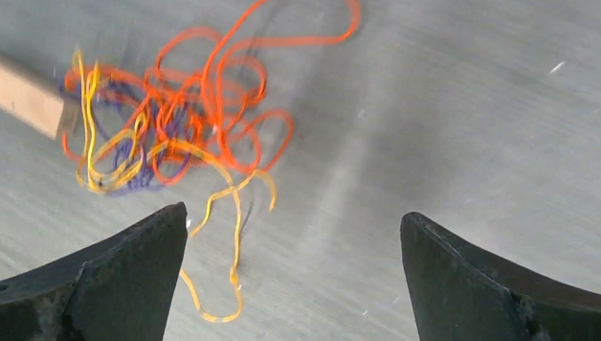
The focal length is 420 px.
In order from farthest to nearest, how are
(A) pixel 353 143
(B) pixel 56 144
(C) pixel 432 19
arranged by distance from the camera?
1. (B) pixel 56 144
2. (A) pixel 353 143
3. (C) pixel 432 19

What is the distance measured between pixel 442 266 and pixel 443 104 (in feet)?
0.381

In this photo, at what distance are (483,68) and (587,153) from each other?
61 millimetres

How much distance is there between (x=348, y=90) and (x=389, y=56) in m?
0.026

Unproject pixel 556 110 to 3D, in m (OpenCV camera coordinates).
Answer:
(0.118, -0.028, 0.190)

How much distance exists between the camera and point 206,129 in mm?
236

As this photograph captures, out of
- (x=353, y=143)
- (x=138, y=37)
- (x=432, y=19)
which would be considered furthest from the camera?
(x=138, y=37)

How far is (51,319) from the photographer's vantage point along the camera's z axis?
0.227ft

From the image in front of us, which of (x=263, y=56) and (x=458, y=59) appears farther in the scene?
(x=263, y=56)

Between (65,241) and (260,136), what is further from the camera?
(65,241)

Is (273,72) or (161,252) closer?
(161,252)

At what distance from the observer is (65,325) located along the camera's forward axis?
0.073 meters

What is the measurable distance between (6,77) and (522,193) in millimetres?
299

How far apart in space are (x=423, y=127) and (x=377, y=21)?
0.057m

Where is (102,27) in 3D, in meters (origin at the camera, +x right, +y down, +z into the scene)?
(-0.116, -0.084, 0.242)

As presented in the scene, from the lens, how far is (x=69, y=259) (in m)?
0.096

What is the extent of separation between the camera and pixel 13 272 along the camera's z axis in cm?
29.8

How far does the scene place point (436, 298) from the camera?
4.36 inches

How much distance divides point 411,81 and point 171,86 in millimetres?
133

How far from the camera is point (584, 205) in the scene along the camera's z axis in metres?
0.194

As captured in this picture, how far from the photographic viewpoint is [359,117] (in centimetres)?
21.4

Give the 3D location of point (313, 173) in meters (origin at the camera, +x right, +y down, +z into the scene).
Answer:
(0.007, 0.002, 0.226)

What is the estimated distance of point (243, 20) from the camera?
219mm
